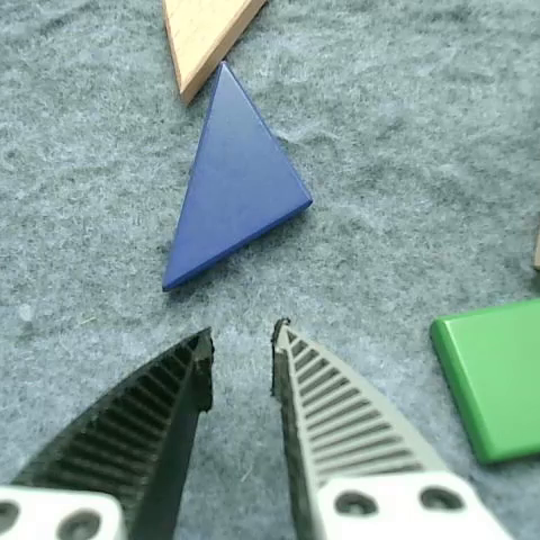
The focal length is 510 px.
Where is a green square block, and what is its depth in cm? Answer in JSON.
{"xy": [521, 371], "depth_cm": 12.4}
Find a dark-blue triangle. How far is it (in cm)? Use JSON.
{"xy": [234, 179], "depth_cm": 13.8}
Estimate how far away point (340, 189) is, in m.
0.143
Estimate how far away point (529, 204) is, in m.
0.140
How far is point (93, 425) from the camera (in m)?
0.094
